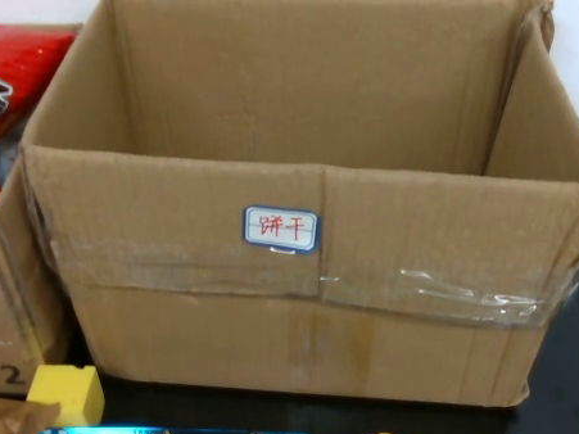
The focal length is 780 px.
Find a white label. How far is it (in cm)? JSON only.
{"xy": [280, 229], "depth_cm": 39.2}
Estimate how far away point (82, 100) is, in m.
0.470
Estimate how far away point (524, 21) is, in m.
0.507
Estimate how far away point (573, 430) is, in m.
0.498
